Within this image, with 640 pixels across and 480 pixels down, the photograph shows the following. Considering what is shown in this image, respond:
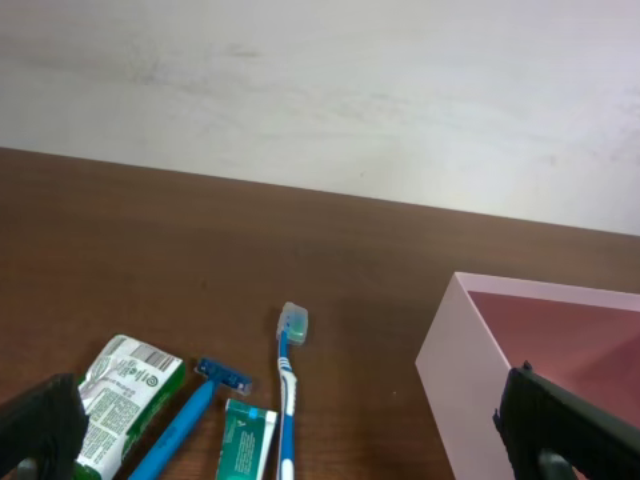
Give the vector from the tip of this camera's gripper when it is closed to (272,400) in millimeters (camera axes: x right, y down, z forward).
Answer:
(-27, 78, 205)

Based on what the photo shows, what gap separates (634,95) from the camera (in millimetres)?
601

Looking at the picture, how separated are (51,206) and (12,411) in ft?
1.52

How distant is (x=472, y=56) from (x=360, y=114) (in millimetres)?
156

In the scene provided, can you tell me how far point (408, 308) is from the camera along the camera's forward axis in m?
0.43

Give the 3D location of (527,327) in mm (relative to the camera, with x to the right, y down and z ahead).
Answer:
(163, 69, 349)

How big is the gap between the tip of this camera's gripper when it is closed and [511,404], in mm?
47

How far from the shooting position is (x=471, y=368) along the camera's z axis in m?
0.28

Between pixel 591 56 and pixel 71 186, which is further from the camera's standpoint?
pixel 591 56

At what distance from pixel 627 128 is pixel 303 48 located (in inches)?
18.36

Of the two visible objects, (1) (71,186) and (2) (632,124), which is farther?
(2) (632,124)

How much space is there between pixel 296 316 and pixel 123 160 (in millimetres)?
391

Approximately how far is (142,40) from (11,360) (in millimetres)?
405

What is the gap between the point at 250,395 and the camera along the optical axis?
29.9 cm

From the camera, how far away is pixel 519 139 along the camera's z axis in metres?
0.62

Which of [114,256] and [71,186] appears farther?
[71,186]

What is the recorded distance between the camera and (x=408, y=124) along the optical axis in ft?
1.97

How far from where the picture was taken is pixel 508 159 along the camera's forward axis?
2.091ft

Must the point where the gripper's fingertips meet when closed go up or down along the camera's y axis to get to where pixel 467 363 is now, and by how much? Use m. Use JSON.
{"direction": "down", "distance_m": 0.047}

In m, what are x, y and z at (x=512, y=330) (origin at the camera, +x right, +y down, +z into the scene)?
(0.152, 0.071, 0.350)

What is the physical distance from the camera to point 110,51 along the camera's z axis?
0.52m

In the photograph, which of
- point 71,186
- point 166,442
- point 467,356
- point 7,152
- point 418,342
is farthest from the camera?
point 7,152

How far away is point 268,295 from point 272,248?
83 mm

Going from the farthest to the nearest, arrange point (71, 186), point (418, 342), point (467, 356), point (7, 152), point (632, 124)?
point (632, 124) > point (7, 152) > point (71, 186) > point (418, 342) > point (467, 356)

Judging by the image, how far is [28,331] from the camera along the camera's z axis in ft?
1.00

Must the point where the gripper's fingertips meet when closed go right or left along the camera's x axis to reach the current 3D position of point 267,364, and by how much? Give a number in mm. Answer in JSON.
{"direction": "left", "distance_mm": 34}

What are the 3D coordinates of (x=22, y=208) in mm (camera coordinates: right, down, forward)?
(-319, -34, 444)
